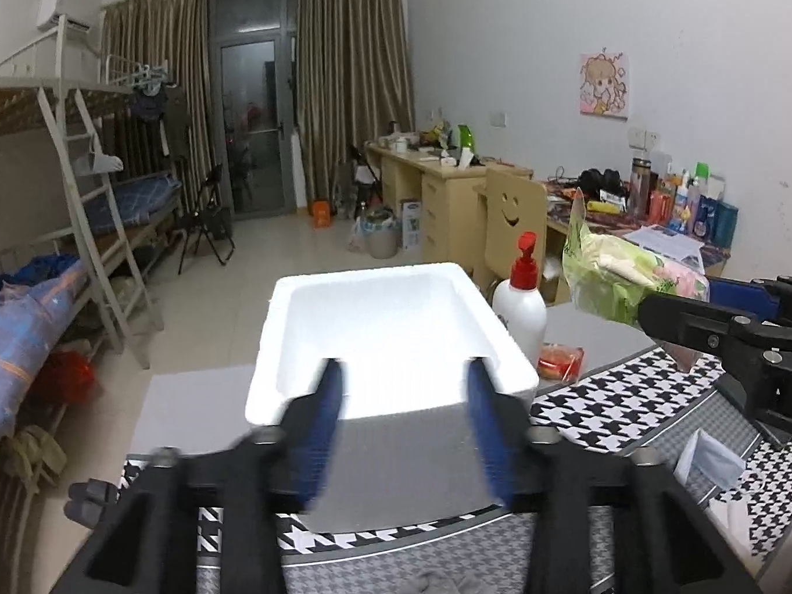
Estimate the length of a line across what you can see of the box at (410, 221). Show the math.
Actual size ~ 38.0 cm
Endpoints: (410, 199), (410, 249)
Size in the image = 249 - 199 = 50 px
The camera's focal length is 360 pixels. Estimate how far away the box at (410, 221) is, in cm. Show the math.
Distance = focal length * actual size / size in the image = 360 * 38.0 / 50 = 273.6 cm
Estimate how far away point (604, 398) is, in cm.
37.6
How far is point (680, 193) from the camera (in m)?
0.97
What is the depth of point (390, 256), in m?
2.64
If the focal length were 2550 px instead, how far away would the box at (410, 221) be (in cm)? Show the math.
Distance = focal length * actual size / size in the image = 2550 * 38.0 / 50 = 1938.0 cm
